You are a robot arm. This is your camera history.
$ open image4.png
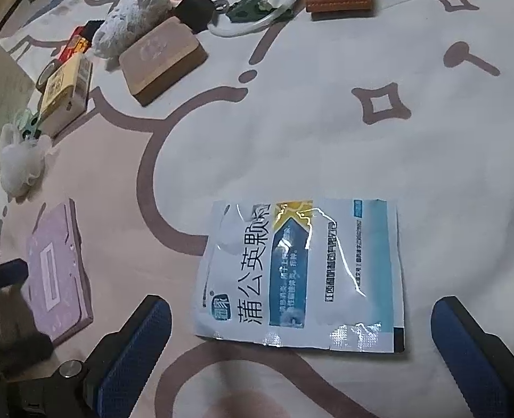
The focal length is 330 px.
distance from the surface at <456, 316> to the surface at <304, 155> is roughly 10.8 centimeters
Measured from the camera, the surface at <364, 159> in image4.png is 15.3 centimeters away.
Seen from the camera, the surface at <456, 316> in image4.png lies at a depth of 8.7 centimeters.
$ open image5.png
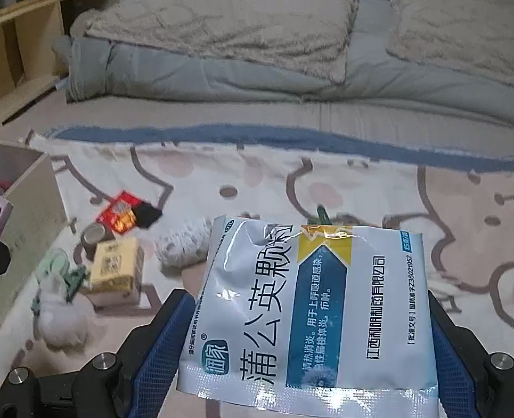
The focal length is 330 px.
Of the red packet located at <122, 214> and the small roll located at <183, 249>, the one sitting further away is the red packet.
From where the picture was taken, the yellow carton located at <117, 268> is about 32.0 centimeters away.
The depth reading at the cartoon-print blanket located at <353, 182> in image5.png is 42.3 centimeters.
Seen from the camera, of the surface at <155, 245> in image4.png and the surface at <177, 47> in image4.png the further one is the surface at <177, 47> in image4.png.
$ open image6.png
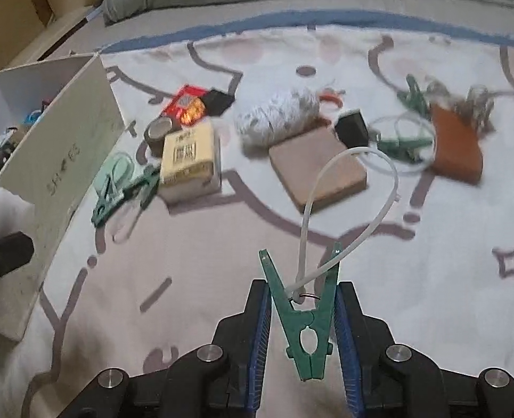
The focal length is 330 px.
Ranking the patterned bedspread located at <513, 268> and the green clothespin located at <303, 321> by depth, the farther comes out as the patterned bedspread.
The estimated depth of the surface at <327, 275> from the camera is 12.0 centimeters.
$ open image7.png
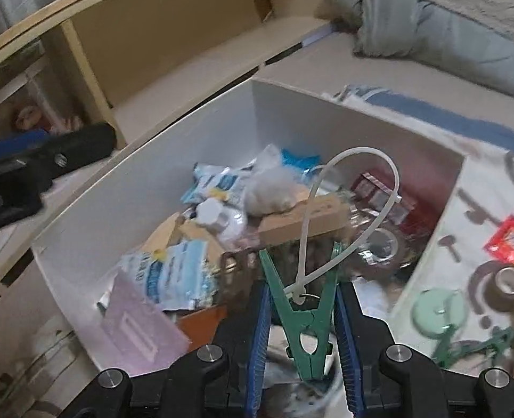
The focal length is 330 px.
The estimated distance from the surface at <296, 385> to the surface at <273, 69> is 65.5 centimeters.
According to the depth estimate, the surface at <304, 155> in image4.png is 16.6 centimeters from the camera.
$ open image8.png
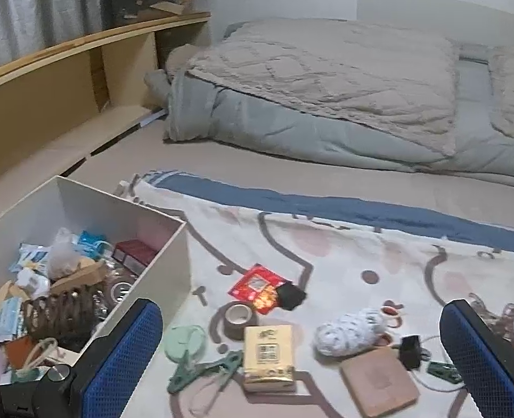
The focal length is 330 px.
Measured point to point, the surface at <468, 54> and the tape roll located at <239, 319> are 97.6 centimeters apart.
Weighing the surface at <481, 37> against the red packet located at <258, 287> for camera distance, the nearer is the red packet located at <258, 287>.
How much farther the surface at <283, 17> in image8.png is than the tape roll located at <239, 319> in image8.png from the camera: 65.5 centimeters.
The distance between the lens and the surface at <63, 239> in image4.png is 21.6 centimeters.
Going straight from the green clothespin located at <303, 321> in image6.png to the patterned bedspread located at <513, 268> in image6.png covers 18.9 centimeters.
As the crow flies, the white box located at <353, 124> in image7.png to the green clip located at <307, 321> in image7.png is 25.6 centimeters.
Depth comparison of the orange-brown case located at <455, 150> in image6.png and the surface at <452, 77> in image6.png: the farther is the surface at <452, 77> in image6.png.
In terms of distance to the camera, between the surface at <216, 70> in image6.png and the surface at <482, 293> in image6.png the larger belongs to the surface at <216, 70> in image6.png.
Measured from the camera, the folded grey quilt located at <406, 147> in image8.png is 67.1 centimeters away.
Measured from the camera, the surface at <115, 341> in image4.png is 8.6 centimeters away.
